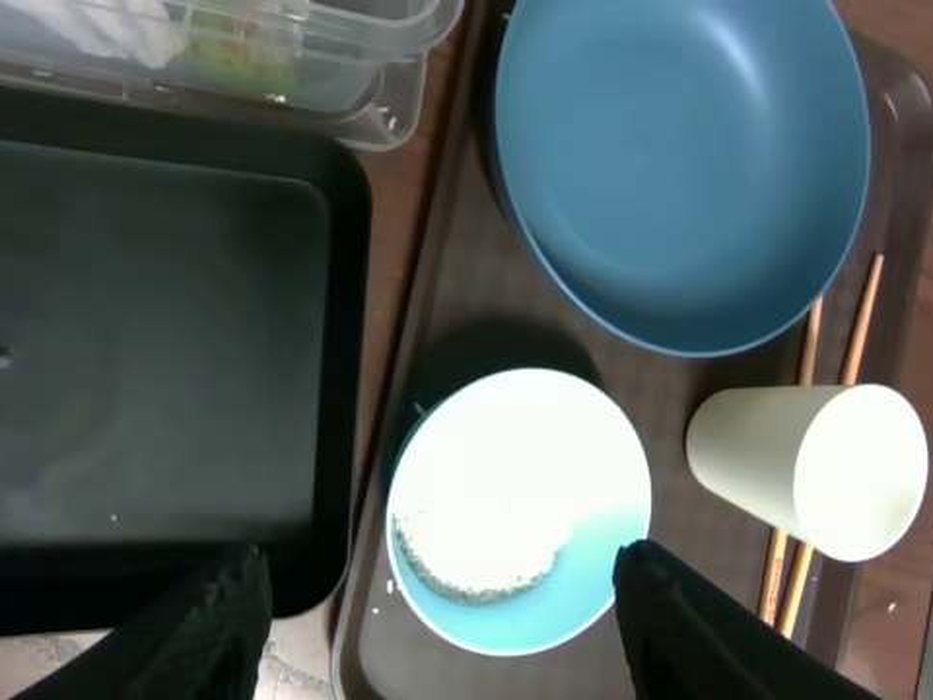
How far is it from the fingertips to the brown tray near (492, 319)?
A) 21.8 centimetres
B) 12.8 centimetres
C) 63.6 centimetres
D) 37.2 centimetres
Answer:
A
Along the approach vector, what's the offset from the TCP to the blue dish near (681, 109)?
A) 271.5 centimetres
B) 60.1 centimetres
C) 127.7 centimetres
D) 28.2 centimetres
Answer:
D
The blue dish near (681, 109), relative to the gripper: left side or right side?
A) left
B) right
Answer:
B
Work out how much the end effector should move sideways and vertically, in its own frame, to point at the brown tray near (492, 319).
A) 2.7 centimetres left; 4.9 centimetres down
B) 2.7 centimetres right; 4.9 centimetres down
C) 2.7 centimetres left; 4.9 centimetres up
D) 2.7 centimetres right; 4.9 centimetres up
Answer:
B
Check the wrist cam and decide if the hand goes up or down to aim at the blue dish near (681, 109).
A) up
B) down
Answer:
A
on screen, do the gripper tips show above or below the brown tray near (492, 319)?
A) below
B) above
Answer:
A
